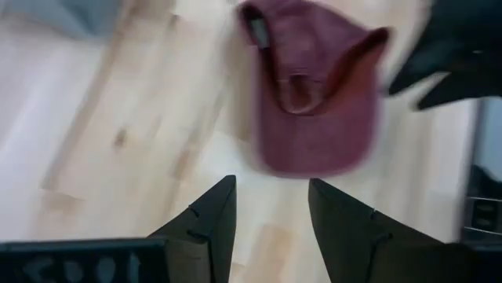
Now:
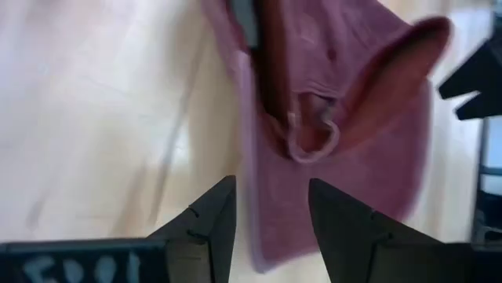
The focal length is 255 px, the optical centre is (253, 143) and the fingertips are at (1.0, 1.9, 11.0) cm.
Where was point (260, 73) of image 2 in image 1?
[267, 63]
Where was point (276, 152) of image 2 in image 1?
[276, 110]
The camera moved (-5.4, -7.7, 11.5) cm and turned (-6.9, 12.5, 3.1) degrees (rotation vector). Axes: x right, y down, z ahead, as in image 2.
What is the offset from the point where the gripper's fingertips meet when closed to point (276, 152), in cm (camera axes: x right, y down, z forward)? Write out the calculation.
In image 1: (276, 110)
Lens distortion: small
Without the rotation = (276, 110) rotated by (6.9, -12.5, -3.1) degrees = (217, 78)
Disparity in y = 78 − 152 = -74 px
Pixels from centre = 78 − 143 = -65 px
Depth = (focal length × move down − pixels from centre × move ahead) ÷ disparity = (255 × (-7.7) − (-65) × 11.5) ÷ (-74) = (-1963.5 − (-747.5)) ÷ (-74) = -1216 ÷ (-74) = 16.4 cm
Right of the camera = (x − centre x) × depth ÷ focal length = (276 − 253) × 16.4 ÷ 255 = 1.5 cm
Down from the camera = (y − centre y) × depth ÷ focal length = (152 − 143) × 16.4 ÷ 255 = 0.6 cm
From the fingertips = (right, down, depth) − fingertips = (1.5, 0.6, 16.4) − (1.0, 1.9, 11.0) = (0.5, -1.3, 5.4) cm
Between the fingers? no
